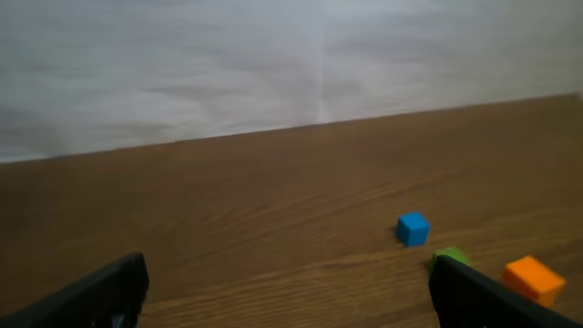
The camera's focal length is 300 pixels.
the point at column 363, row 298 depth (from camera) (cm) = 28
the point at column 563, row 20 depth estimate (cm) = 71
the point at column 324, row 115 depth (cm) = 68
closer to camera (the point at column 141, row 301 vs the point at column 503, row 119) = point at column 141, row 301
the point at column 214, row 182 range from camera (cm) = 47
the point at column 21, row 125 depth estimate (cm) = 53
